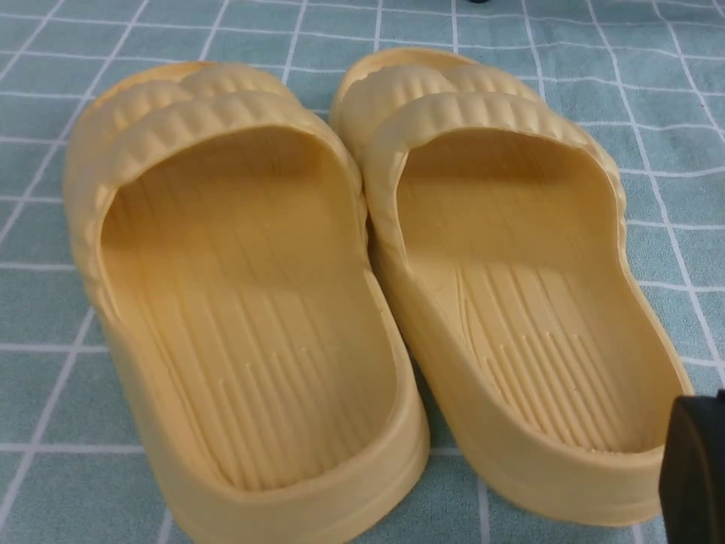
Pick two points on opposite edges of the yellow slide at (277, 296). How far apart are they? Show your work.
Real span: about 8.8 cm
Edge pixels: (108, 342), (371, 271)
Span in pixels = sqrt((371 - 108)^2 + (342 - 271)^2) = 272 px
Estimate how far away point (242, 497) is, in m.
0.183
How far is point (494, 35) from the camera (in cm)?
43.4
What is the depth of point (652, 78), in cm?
41.0
